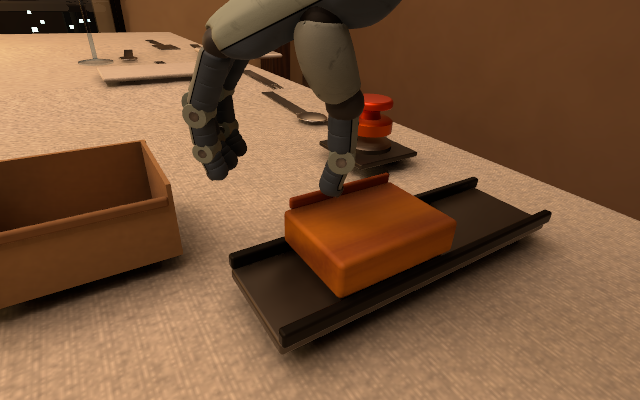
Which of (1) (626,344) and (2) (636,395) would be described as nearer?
(2) (636,395)

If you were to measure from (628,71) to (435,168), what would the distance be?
164.2 centimetres

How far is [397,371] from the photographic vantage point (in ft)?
0.65

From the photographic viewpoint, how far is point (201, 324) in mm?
220

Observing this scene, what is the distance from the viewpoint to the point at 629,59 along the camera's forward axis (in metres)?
1.51

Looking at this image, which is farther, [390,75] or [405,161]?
[390,75]

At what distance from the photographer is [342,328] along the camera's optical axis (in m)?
0.22

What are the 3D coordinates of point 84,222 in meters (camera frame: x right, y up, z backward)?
(-0.135, -0.013, -0.212)

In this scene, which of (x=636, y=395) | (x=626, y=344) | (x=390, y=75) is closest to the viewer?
(x=636, y=395)

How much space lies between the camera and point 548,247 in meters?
0.30

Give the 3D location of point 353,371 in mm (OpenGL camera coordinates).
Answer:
(18, -91, -196)

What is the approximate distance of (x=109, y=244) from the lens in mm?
227

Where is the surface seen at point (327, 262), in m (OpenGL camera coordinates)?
(0.004, -0.034, -0.199)

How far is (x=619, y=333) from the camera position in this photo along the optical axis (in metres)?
0.23

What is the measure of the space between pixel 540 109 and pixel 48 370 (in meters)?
2.14

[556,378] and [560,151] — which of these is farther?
[560,151]

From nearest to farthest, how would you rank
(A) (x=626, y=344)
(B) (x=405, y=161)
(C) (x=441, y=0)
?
1. (A) (x=626, y=344)
2. (B) (x=405, y=161)
3. (C) (x=441, y=0)

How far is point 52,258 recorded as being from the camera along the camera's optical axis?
0.698ft

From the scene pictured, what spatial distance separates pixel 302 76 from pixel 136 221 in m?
3.69

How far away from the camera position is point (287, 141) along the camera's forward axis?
0.50 meters

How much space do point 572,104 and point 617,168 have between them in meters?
0.35

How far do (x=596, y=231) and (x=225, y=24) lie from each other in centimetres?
34.5

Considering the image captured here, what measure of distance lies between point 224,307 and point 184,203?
144 mm
